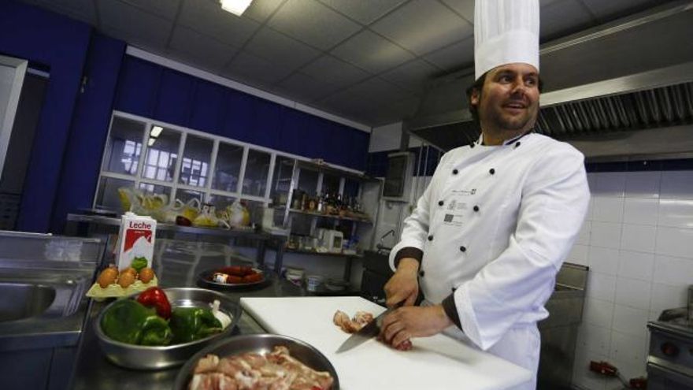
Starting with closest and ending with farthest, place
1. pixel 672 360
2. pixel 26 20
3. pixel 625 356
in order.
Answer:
pixel 672 360 < pixel 625 356 < pixel 26 20

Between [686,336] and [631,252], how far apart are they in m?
0.85

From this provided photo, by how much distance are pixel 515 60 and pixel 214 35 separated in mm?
2596

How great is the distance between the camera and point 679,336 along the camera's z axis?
59.6 inches

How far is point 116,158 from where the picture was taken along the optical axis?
131 inches

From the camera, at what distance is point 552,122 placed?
224 cm

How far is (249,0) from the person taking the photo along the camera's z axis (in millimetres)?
2182

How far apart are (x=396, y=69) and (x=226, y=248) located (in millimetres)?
2037

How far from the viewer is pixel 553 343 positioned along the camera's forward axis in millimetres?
2195

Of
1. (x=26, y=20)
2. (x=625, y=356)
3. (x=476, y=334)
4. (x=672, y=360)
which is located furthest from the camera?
(x=26, y=20)

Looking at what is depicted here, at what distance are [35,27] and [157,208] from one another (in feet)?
5.64

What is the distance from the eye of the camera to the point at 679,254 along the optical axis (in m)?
2.02

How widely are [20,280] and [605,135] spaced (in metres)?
2.88

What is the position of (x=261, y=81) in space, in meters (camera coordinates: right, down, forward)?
(-0.93, -1.24, 3.72)

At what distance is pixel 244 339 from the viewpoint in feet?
1.97

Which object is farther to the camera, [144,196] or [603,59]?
[144,196]

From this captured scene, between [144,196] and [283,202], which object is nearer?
[144,196]

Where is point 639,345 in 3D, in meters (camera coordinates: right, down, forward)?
(1.81, 0.93, 2.10)

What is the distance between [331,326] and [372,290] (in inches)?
92.5

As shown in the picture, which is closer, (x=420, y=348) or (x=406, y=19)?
(x=420, y=348)

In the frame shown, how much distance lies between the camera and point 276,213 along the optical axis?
3.80 m

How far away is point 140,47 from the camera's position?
10.7 feet

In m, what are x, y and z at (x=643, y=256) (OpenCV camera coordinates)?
(1.88, 0.39, 2.16)
